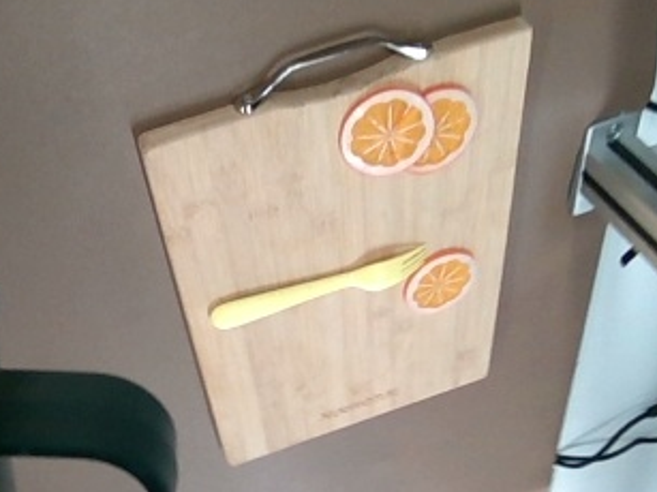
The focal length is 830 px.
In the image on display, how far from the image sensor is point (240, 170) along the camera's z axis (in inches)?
19.46

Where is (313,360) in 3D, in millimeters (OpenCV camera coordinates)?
(-12, 88, 633)

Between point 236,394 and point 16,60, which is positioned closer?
point 16,60

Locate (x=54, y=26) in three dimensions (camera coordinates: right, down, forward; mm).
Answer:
(-137, -109, 413)

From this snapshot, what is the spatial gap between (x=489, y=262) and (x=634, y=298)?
0.707ft

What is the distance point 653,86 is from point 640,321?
0.943ft

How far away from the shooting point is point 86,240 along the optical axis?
50.0cm

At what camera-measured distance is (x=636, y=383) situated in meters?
0.89

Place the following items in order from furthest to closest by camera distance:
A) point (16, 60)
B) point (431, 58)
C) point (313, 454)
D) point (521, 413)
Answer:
point (521, 413), point (313, 454), point (431, 58), point (16, 60)

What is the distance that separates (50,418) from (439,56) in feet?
1.39

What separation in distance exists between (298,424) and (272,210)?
0.23m

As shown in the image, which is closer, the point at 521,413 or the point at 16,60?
the point at 16,60

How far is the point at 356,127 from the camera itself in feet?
1.65

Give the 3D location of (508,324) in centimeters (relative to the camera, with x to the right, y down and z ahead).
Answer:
(14.9, 6.8, 72.4)

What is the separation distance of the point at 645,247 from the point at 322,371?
240 mm

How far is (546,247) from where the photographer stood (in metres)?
0.68

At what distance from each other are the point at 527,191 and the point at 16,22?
1.227ft

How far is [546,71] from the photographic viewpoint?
0.56 m

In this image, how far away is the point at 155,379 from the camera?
1.974 ft

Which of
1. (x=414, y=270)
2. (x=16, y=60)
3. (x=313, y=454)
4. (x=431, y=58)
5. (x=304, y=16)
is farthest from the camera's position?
(x=313, y=454)

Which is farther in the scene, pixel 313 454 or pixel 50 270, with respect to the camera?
pixel 313 454

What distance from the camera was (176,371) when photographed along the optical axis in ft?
1.98

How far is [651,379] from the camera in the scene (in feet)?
2.94
